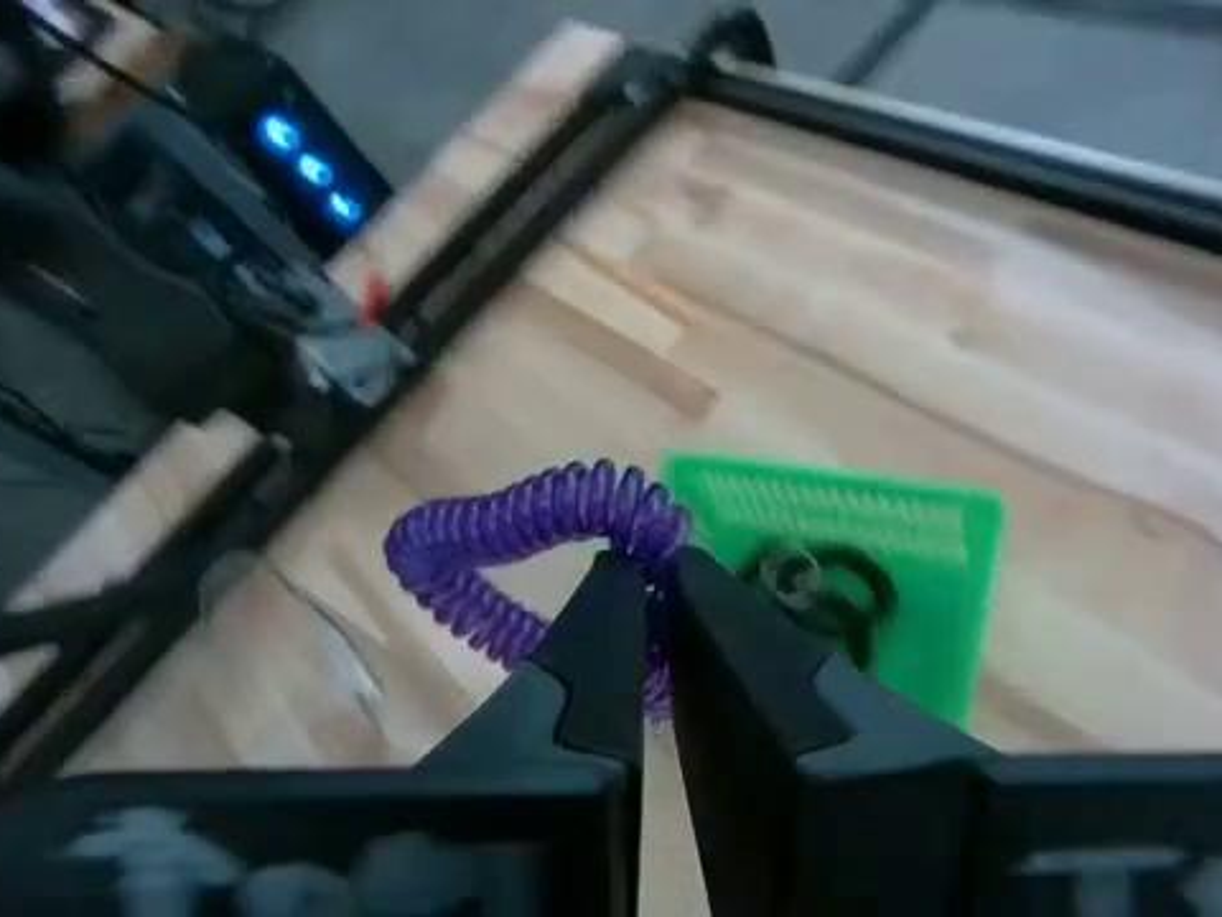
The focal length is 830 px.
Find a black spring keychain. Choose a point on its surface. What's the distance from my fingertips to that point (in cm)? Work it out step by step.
Where the fingertips would meet: at (669, 595), depth: about 10.9 cm
Black spring keychain: at (787, 569), depth: about 38.7 cm
Forward = object depth - fingertip depth = 38.7 - 10.9 = 27.8 cm
Right of the fingertips: about 8.2 cm
Down from the fingertips: about 3.5 cm
Total distance = sqrt(forward^2 + right^2 + down^2) = sqrt(27.8^2 + 8.2^2 + 3.5^2) = 29.2 cm
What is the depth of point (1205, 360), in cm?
37.3
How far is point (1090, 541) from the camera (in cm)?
35.8
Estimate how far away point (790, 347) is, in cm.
47.4
